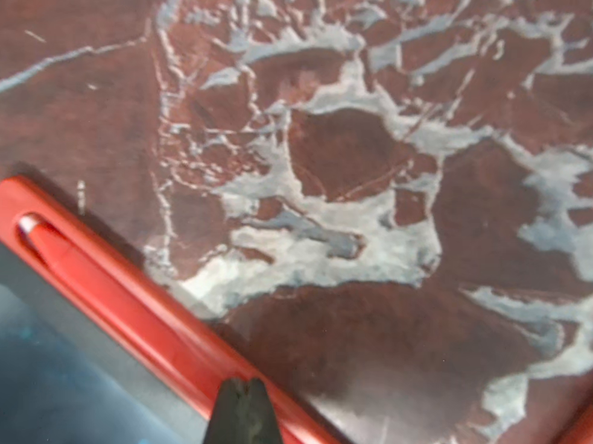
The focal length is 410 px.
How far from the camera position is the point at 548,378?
0.106 metres

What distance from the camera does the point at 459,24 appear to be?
0.287 ft

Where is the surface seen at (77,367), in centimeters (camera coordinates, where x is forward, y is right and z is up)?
(10.5, -5.8, -3.5)

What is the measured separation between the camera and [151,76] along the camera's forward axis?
0.090 m

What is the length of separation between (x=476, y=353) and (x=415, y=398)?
0.017 metres

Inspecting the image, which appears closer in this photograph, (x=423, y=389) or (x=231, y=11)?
(x=231, y=11)

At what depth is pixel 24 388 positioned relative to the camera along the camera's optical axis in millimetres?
107

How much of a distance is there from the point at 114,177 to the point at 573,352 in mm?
113

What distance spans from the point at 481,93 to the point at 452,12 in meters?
0.017

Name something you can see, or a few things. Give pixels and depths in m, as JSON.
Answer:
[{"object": "stylus", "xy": [108, 287], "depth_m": 0.100}, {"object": "tablet", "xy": [21, 406], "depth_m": 0.108}]

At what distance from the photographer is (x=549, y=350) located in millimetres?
105

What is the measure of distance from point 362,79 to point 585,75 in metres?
0.044

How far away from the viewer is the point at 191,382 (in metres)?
0.105

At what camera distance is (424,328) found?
104 mm

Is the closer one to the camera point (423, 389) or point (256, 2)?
point (256, 2)

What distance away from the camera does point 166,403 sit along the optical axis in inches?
4.20

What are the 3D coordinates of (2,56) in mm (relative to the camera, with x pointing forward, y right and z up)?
(89, -74, 39)
